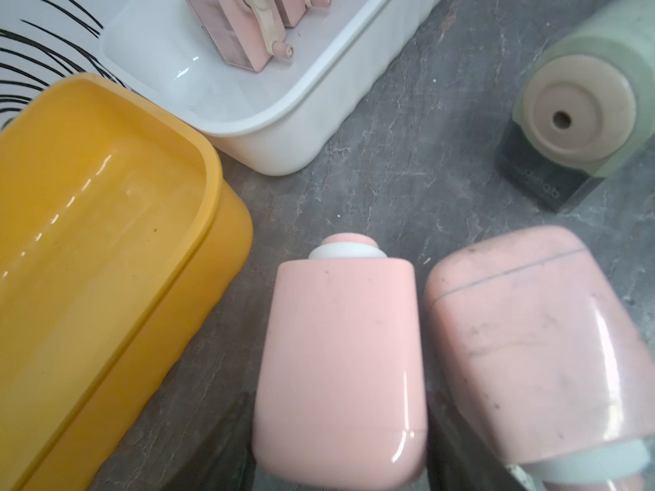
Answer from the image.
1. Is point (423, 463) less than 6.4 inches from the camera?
yep
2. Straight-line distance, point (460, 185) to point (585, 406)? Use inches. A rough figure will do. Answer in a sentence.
Measured point to point, point (460, 185) and point (585, 406) are 6 inches apart.
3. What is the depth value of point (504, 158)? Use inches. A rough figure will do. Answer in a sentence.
Point (504, 158) is at a depth of 7 inches.
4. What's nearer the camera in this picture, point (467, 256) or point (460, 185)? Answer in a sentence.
Between point (460, 185) and point (467, 256), the nearer to the camera turns out to be point (467, 256).
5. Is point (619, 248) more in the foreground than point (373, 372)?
nope
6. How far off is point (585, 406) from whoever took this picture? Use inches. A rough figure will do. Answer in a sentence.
Point (585, 406) lies at roughly 3 inches from the camera.
